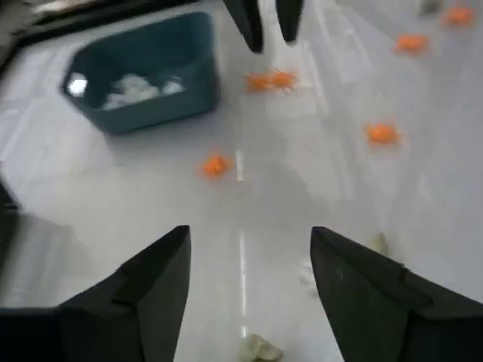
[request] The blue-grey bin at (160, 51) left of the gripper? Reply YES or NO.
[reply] YES
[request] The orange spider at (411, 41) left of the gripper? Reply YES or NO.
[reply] NO
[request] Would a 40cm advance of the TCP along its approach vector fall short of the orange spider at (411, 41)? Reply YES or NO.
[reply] NO
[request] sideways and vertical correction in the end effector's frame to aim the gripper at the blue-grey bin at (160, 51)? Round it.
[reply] left: 8cm, up: 7cm
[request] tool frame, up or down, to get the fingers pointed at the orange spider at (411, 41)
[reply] up
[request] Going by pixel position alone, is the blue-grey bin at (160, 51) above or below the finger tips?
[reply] above
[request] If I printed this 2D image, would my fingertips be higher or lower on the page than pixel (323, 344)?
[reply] higher
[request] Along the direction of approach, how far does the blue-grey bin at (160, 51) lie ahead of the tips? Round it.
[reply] 29cm
